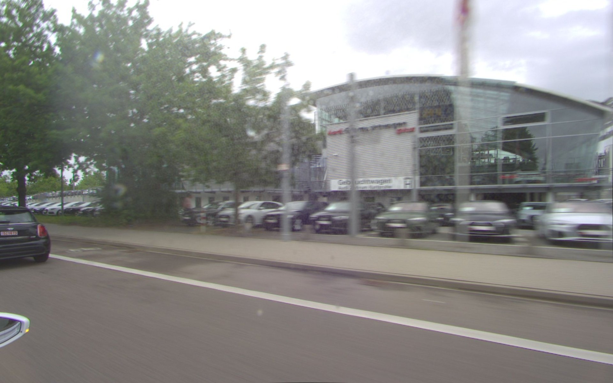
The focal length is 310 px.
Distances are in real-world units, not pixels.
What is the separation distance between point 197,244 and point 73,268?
342 centimetres

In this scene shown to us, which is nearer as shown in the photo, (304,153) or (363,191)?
(304,153)

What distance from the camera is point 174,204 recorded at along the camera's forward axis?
1990 cm

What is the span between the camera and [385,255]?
25.5 feet

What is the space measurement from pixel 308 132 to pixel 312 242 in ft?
19.7

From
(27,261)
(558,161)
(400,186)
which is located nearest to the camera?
(27,261)

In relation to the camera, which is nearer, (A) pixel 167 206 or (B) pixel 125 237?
(B) pixel 125 237

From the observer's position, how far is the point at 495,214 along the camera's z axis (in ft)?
33.6

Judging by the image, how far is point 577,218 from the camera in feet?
29.9

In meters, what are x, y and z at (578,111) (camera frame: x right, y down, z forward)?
(18.72, -5.66, 21.63)

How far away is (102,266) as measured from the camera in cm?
750

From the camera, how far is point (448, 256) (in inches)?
289

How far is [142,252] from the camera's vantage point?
956cm

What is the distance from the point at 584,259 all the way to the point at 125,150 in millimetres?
16092

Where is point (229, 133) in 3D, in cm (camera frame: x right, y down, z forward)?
(-296, -234, 1204)

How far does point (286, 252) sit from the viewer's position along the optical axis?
27.9 ft

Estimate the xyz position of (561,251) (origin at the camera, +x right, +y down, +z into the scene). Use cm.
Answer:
(664, 136, 818)

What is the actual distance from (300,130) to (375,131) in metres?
16.7

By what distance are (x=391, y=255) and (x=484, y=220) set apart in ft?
13.8

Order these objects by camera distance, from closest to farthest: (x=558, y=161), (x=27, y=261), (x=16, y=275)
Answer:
1. (x=16, y=275)
2. (x=27, y=261)
3. (x=558, y=161)

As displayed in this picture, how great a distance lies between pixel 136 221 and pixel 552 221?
18.7m

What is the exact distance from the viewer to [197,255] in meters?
8.90

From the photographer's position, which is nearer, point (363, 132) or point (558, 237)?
point (558, 237)
